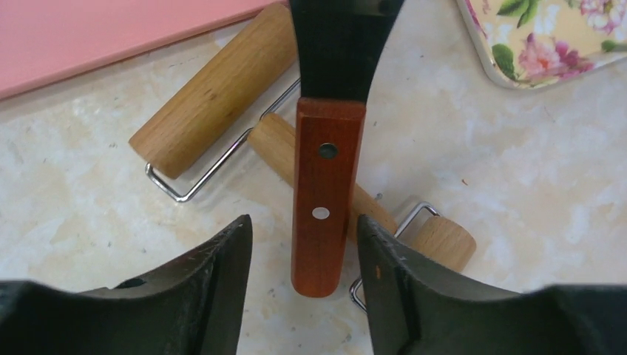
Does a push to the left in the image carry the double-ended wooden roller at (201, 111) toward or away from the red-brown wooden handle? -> away from
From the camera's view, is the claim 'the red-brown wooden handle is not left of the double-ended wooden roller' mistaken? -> no
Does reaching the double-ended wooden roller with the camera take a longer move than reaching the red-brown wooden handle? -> yes
